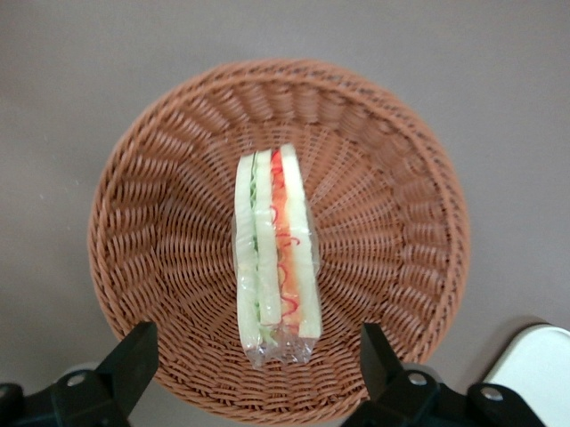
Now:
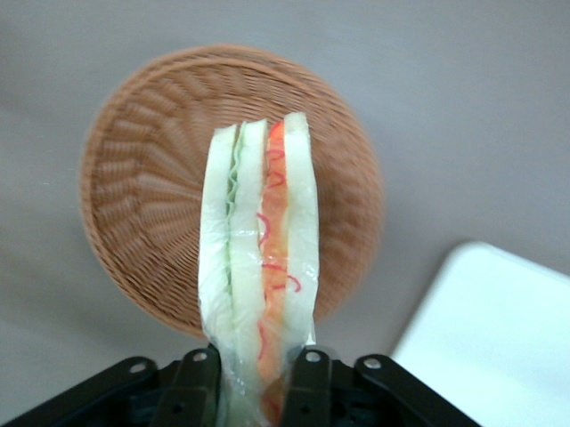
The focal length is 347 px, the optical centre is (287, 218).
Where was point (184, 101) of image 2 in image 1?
[237, 120]
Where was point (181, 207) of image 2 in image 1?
[210, 246]
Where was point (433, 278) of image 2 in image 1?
[494, 360]
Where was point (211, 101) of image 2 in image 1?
[268, 125]
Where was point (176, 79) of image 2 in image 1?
[239, 93]
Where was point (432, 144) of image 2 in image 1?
[514, 206]
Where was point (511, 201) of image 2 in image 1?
out of view
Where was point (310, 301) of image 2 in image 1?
moved
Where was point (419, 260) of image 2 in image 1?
[481, 337]
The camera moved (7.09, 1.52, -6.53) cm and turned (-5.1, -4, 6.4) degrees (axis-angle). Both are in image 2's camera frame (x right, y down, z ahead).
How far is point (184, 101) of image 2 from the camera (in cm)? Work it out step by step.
Match in image 1: (237, 120)
Lens distortion: small
Without the rotation = (237, 120) rotated by (5.1, 4, -6.4) degrees = (248, 92)
Shift in x = 248 - 184 = 64 px
Pixels from centre = 248 - 287 = -39 px
Depth = (focal length * move right - pixels from centre * move ahead) / shift = (347 * 7.09 - (-39) * (-6.53)) / 64 = (2460.23 - 254.67) / 64 = 2205.56 / 64 = 34.5 cm
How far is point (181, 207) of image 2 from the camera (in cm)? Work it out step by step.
Match in image 1: (210, 246)
Lens distortion: small
Without the rotation = (210, 246) rotated by (5.1, 4, -6.4) degrees = (237, 222)
Shift in x = 237 - 181 = 56 px
Pixels from centre = 237 - 287 = -50 px
Depth = (focal length * move right - pixels from centre * move ahead) / shift = (347 * 7.09 - (-50) * (-6.53)) / 56 = (2460.23 - 326.5) / 56 = 2133.73 / 56 = 38.1 cm
